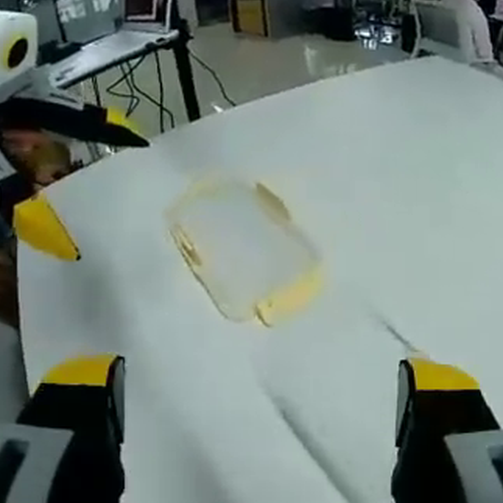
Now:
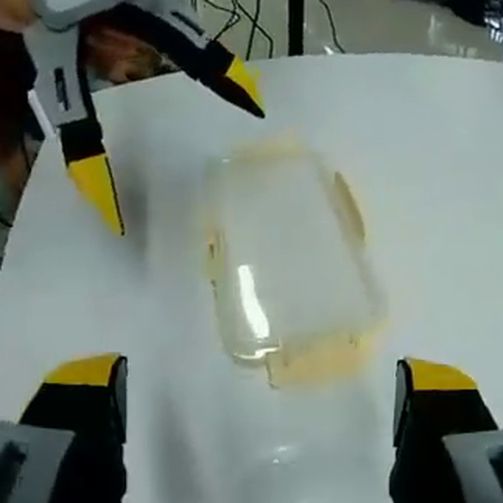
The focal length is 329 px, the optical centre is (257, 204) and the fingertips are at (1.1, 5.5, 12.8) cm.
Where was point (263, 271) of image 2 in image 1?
[230, 260]
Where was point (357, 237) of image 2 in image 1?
[286, 220]
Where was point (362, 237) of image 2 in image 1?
[290, 219]
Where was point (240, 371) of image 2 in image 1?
[240, 324]
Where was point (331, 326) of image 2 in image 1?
[289, 276]
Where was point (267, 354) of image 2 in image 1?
[255, 306]
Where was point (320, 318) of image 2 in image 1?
[280, 275]
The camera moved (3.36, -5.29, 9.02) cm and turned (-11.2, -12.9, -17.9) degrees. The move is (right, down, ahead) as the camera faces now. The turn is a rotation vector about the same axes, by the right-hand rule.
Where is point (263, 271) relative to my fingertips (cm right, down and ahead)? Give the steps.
Same point in image 1: (230, 260)
Lens distortion: small
With the camera's turn undone = (230, 260) rotated by (11.2, 12.9, 17.9) degrees = (298, 197)
Parallax in y = 197 − 271 = -74 px
Pixels from centre = 197 − 204 = -7 px
Depth = (focal length × move down − pixels from centre × move ahead) / parallax = (329 × (-5.29) − (-7) × 9.02) / (-74) = (-1740.41 − (-63.14)) / (-74) = -1677.27 / (-74) = 22.7 cm
Right of the camera = (x − centre x) × depth / focal length = (263 − 257) × 22.7 / 329 = 0.4 cm
Down from the camera = (y − centre y) × depth / focal length = (271 − 204) × 22.7 / 329 = 4.6 cm
Offset = (right, down, depth) − fingertips = (0.4, 4.6, 22.7) − (1.1, 5.5, 12.8) = (-0.7, -0.9, 9.9) cm
Between the fingers? no
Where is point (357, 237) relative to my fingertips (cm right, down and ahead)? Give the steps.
Same point in image 1: (286, 220)
Lens distortion: small
With the camera's turn undone = (286, 220) rotated by (11.2, 12.9, 17.9) degrees = (366, 176)
Parallax in y = 176 − 237 = -61 px
Pixels from centre = 176 − 204 = -28 px
Depth = (focal length × move down − pixels from centre × move ahead) / parallax = (329 × (-5.29) − (-28) × 9.02) / (-61) = (-1740.41 − (-252.56)) / (-61) = -1487.85 / (-61) = 24.4 cm
Right of the camera ≈ 7.7 cm
Down from the camera ≈ 2.6 cm
Offset = (right, down, depth) − fingertips = (7.7, 2.6, 24.4) − (1.1, 5.5, 12.8) = (6.6, -2.9, 11.6) cm
Between the fingers? no
